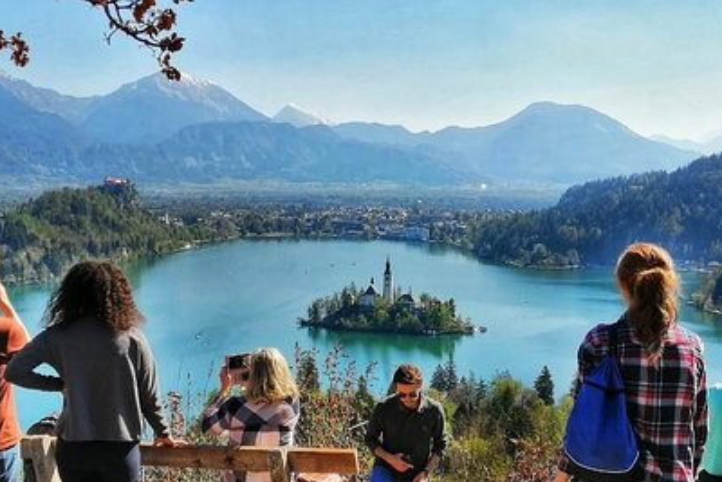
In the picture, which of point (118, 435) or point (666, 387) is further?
point (118, 435)

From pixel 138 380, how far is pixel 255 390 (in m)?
0.73

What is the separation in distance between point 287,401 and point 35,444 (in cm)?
114

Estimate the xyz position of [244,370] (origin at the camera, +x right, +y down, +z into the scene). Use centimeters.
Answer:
(-54, 60, 397)

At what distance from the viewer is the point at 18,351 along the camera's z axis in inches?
128

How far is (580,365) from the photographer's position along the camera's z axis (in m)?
2.60

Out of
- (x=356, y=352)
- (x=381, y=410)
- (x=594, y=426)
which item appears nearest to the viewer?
(x=594, y=426)

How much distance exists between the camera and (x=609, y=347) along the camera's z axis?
262 cm

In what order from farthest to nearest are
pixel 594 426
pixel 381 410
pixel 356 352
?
pixel 356 352
pixel 381 410
pixel 594 426

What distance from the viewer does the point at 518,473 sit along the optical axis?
13138 millimetres

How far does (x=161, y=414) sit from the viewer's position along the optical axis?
3.39 m

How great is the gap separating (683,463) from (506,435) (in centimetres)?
3774

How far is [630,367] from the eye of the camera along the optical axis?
2593 mm

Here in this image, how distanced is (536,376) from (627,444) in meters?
62.1

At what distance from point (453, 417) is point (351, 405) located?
35.5m

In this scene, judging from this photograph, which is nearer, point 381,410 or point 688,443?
point 688,443

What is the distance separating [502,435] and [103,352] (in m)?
36.5

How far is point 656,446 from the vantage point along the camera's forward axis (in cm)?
254

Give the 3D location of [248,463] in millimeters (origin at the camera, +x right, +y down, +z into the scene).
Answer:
(-458, 900, 3444)

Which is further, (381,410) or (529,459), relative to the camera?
(529,459)

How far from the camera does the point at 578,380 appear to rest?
2.73 m

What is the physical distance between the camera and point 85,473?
3.23 meters

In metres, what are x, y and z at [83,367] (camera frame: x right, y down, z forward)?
(-1.02, 0.47, 3.14)
